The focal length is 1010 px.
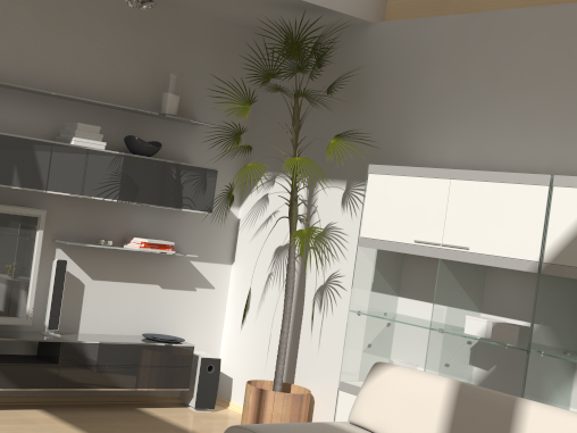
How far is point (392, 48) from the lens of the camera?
6.36 m

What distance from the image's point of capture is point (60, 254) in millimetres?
6381

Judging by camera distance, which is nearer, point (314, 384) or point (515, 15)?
point (515, 15)

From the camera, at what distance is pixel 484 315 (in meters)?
5.64

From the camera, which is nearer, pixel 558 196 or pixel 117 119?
pixel 558 196

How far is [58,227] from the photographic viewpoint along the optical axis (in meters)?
6.35

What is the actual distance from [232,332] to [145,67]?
1.99 meters

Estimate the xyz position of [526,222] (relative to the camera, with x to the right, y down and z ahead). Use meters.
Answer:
(1.15, 0.03, 5.02)

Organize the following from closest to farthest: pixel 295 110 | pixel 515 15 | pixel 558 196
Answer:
pixel 558 196, pixel 515 15, pixel 295 110

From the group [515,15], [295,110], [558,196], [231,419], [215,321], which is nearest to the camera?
[558,196]

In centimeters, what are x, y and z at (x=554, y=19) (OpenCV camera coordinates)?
(141, -104, 550)

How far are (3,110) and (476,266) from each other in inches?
116

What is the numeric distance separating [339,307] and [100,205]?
1.69 m

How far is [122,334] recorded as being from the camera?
6739 millimetres

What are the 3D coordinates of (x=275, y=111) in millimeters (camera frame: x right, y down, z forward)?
(-95, -738, 7133)

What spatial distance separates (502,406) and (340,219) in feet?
9.63

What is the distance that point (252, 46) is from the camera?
7275 mm

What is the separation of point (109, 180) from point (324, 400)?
1.96 m

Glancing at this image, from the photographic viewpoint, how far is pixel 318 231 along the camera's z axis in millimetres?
6083

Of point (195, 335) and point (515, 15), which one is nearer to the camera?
point (515, 15)

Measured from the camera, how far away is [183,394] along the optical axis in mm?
7008

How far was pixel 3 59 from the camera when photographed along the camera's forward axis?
6011 millimetres

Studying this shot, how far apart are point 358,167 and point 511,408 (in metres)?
2.97
